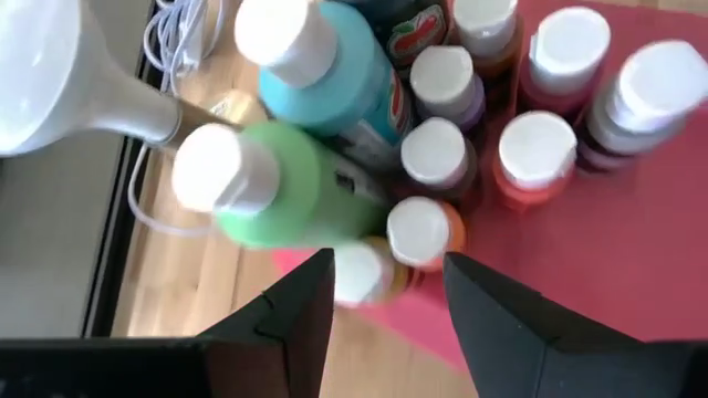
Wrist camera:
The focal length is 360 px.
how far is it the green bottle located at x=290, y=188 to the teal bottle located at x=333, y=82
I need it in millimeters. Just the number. 41
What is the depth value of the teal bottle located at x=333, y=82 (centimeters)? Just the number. 12.7
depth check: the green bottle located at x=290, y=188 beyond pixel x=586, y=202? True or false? false
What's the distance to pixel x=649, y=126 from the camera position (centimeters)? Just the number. 13.4
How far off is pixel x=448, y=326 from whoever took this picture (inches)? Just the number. 9.2
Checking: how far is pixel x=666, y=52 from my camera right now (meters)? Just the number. 0.123
